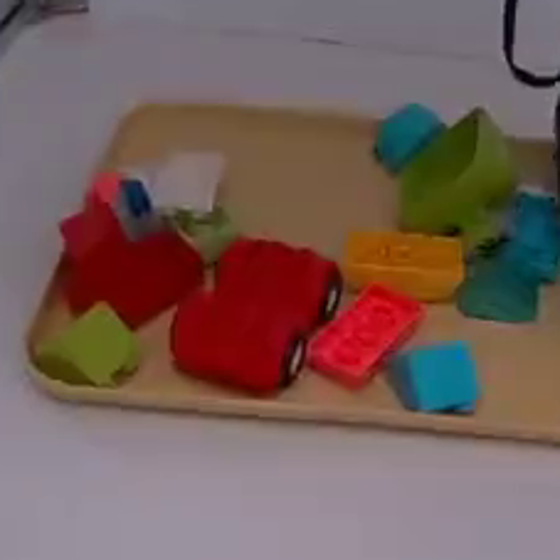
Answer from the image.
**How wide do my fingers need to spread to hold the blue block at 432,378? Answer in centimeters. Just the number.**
3.7

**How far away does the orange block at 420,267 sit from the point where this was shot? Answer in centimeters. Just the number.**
51.0

